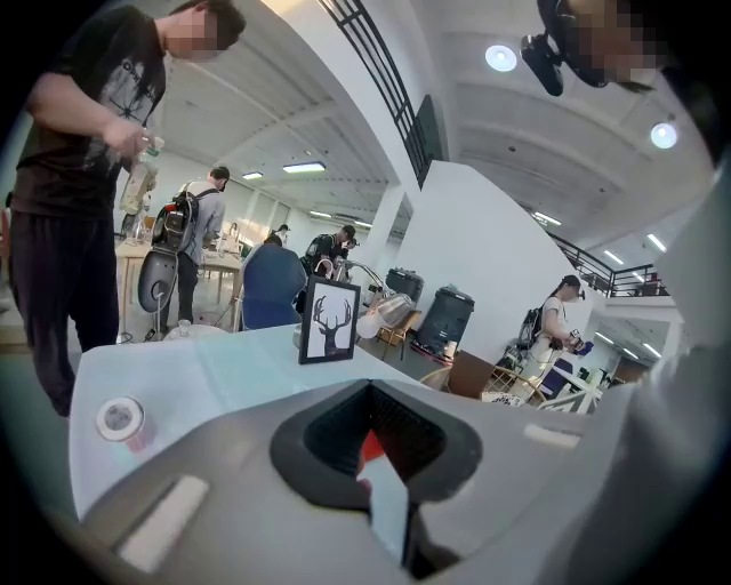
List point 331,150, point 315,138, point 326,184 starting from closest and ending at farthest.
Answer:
1. point 315,138
2. point 331,150
3. point 326,184

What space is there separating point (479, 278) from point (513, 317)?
2.977 ft

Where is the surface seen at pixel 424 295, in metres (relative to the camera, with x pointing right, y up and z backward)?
(0.992, -0.024, -2.902)

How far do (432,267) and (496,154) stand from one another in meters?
4.23

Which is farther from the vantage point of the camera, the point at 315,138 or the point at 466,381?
the point at 315,138

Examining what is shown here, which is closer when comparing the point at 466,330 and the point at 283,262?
the point at 283,262

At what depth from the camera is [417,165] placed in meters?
2.81

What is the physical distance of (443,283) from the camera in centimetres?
279.2

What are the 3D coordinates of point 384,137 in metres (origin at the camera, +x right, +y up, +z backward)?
(0.201, 1.814, -1.593)

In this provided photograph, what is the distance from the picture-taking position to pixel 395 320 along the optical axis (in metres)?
0.32

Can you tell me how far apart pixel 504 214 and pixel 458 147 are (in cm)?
302.0

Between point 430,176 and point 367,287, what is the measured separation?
2521 millimetres

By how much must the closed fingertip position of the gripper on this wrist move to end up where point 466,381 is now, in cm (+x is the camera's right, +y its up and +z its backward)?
(19.3, -12.3, -19.0)

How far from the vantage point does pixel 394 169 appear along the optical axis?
2032 mm

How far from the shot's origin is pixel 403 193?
2520 millimetres

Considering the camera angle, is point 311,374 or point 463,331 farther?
point 463,331

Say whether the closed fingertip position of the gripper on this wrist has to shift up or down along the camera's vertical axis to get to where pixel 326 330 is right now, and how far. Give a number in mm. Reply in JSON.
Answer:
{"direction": "down", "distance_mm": 32}

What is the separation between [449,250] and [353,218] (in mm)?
2804

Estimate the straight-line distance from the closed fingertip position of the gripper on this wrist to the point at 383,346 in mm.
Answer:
2105

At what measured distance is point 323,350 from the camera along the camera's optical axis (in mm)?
384

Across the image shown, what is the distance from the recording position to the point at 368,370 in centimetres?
41.7

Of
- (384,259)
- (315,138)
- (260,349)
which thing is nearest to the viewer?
(260,349)

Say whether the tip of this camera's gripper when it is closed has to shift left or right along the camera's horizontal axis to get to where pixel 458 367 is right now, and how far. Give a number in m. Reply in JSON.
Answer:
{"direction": "right", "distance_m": 0.178}

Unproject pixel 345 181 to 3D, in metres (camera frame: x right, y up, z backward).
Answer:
(-0.454, 2.397, -3.269)

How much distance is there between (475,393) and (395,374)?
0.21 meters

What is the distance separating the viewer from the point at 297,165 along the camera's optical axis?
8.223 feet

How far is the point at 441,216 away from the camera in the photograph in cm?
280.9
